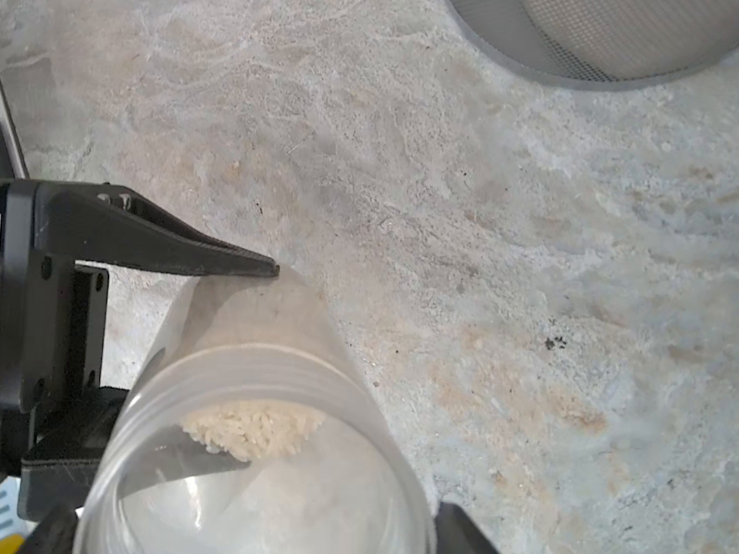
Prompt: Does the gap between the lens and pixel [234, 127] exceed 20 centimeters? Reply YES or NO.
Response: YES.

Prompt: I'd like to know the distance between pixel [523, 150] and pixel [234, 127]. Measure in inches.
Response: Approx. 8.4 inches.

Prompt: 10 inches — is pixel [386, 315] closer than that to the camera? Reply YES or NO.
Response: NO.

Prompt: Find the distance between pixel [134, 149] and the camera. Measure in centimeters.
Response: Approx. 41.4 centimeters.

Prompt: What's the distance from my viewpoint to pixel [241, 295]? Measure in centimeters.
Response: Approx. 16.3 centimeters.

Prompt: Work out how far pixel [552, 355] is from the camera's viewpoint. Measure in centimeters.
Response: Approx. 36.5 centimeters.

